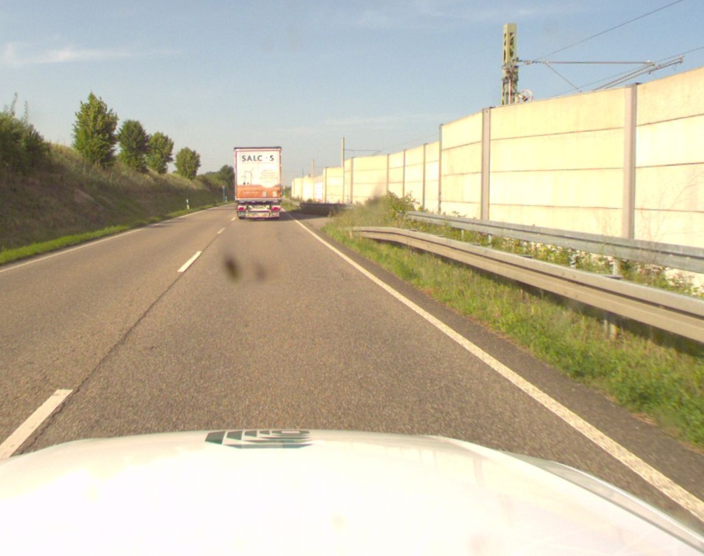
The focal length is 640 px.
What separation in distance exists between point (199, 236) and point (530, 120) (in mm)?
11322

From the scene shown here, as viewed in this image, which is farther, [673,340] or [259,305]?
[259,305]

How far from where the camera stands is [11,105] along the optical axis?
28.7 meters

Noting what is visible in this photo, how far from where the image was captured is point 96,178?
4029cm

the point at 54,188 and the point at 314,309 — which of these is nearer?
the point at 314,309

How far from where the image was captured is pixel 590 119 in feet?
58.1

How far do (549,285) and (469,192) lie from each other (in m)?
15.6

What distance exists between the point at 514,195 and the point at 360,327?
13327 millimetres

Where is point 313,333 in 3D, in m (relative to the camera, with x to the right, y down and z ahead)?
(-0.47, 0.57, 7.01)

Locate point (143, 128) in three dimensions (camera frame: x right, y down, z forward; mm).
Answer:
(-23216, -16117, 66114)

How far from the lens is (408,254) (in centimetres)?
1431

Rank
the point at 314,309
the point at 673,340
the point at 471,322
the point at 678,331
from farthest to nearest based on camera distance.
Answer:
the point at 314,309 → the point at 471,322 → the point at 673,340 → the point at 678,331

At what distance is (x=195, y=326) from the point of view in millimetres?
7288

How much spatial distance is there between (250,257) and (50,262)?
4.59m

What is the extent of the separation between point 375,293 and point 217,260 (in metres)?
5.61

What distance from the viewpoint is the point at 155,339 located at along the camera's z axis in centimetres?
663

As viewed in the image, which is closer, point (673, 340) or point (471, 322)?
point (673, 340)

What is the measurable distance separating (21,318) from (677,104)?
46.5ft

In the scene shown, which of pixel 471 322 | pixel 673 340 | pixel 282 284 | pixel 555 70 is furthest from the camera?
pixel 555 70

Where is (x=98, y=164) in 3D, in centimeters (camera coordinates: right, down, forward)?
(-2111, -912, 4946)

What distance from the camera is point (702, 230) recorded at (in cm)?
1455

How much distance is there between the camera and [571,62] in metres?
23.7

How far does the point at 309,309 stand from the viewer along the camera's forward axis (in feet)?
28.0
